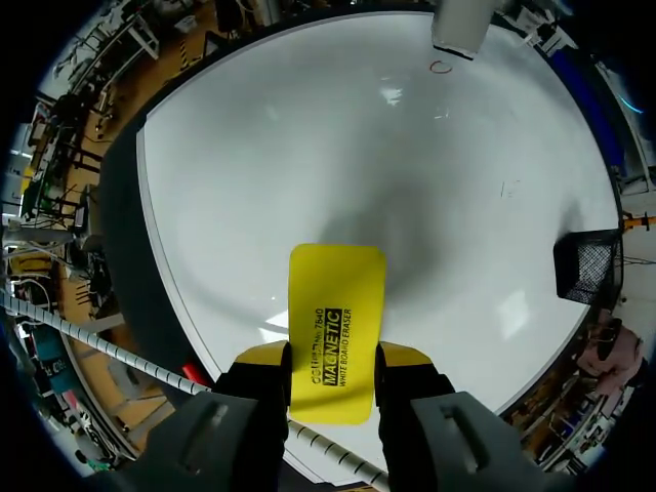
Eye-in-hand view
[request] Of the two, the eraser at (337, 328) and the spot at pixel (295, 99), which is closest to the camera? Tell me briefly.
[reply] The eraser at (337, 328) is closest.
[request] Of the two, the spot at pixel (271, 74) and the spot at pixel (351, 383), which is closest to the camera? Tell me briefly.
[reply] The spot at pixel (351, 383) is closest.
[request] So how far away from us is the spot at pixel (226, 318) in this picture? In centimeters, please. Tell me briefly.
[reply] About 16.7 cm from the camera.
